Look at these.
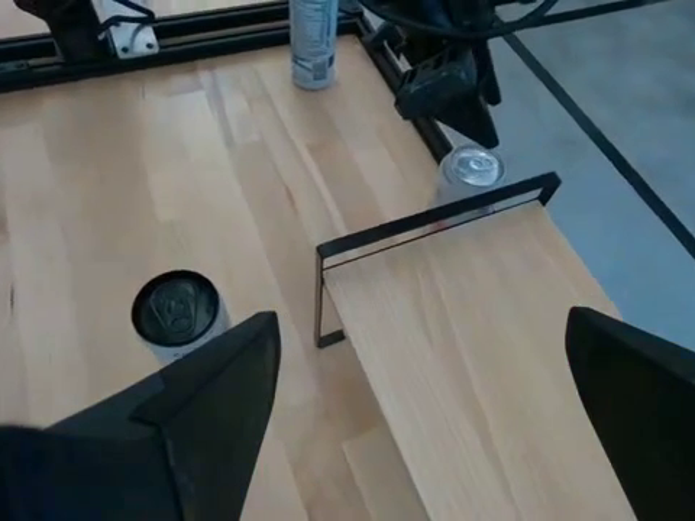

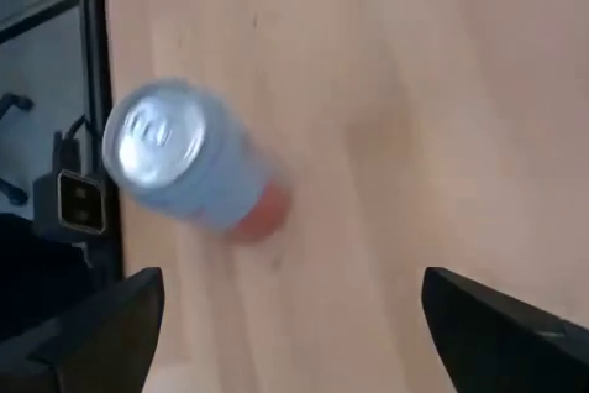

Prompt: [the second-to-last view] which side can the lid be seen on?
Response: right

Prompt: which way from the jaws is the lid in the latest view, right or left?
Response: left

